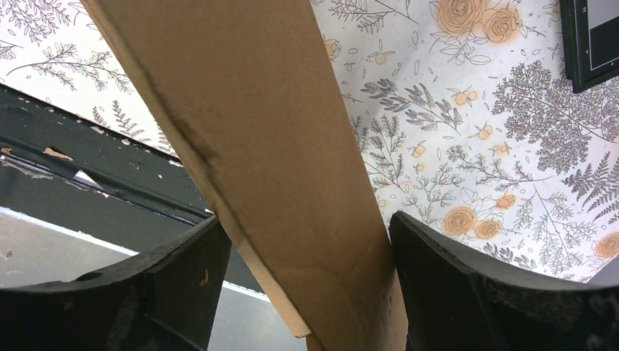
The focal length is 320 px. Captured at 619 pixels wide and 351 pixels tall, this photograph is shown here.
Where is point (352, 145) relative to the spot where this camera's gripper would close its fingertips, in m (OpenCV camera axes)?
(0.016, -0.031, -0.029)

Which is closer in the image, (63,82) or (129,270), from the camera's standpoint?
(129,270)

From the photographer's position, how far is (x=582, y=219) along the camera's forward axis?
374 mm

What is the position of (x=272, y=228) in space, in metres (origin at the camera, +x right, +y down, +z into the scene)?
(-0.012, 0.014, 0.093)

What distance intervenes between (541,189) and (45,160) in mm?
512

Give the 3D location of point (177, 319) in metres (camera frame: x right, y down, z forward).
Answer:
(-0.038, 0.040, 0.088)

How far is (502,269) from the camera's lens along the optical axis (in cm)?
7.9

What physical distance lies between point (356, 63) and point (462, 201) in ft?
0.64

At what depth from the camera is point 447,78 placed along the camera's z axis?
0.949 ft

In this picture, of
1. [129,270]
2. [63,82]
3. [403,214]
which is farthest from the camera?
[63,82]

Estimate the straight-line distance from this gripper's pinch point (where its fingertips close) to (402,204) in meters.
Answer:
0.22

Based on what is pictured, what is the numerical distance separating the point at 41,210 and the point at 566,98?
53.2 centimetres

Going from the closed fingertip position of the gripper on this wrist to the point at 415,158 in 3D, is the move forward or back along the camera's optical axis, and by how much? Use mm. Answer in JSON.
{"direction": "forward", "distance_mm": 173}

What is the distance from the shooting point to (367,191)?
0.13 m

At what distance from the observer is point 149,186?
313 mm

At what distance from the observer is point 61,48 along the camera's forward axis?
0.26m

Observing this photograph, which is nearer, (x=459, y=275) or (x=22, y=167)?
(x=459, y=275)

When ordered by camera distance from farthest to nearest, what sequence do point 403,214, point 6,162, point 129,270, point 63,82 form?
1. point 6,162
2. point 63,82
3. point 403,214
4. point 129,270

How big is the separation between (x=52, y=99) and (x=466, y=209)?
16.56 inches

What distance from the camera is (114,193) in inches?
12.28

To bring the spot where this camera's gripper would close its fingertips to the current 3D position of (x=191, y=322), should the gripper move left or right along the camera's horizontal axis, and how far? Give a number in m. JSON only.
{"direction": "left", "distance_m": 0.037}

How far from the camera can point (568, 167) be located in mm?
340

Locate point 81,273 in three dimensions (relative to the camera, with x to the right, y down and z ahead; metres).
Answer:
(-0.259, 0.106, 0.350)

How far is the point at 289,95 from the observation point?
0.10m

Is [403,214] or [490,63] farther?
[490,63]
